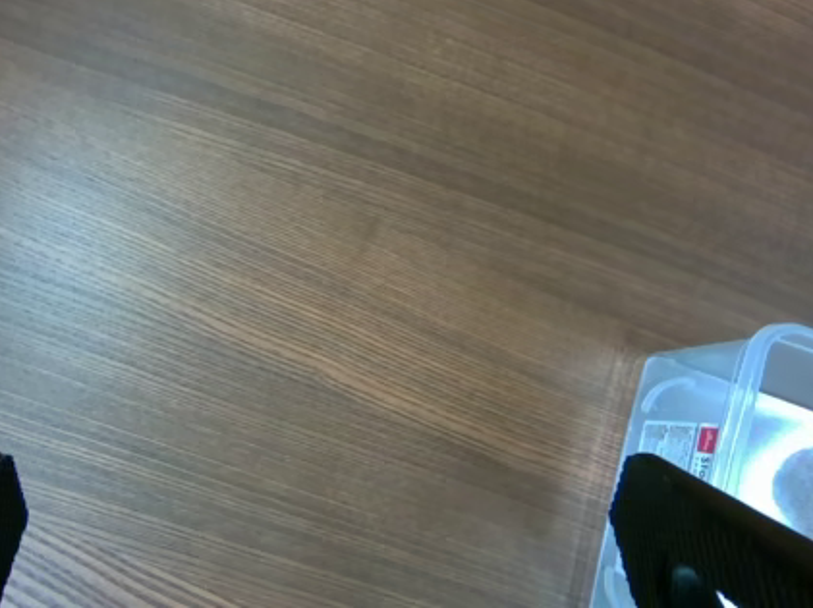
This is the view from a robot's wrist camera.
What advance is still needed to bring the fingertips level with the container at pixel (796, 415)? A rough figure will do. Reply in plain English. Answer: Moving straight along its axis, the tool tip reaches the level of the container after 226 millimetres.
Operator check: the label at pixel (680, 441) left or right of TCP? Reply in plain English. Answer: The side of the gripper that the label at pixel (680, 441) is on is the right.
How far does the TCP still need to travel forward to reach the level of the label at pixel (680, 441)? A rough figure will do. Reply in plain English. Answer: For the fingertips to be even with the label at pixel (680, 441), the arm must advance 170 millimetres.
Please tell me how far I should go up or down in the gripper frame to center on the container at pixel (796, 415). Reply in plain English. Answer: The up/down offset of the container at pixel (796, 415) from the tool axis, in gripper coordinates, is 176 millimetres down.
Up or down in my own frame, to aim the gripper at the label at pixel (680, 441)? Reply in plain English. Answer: In the gripper's frame, the vertical direction toward the label at pixel (680, 441) is down.
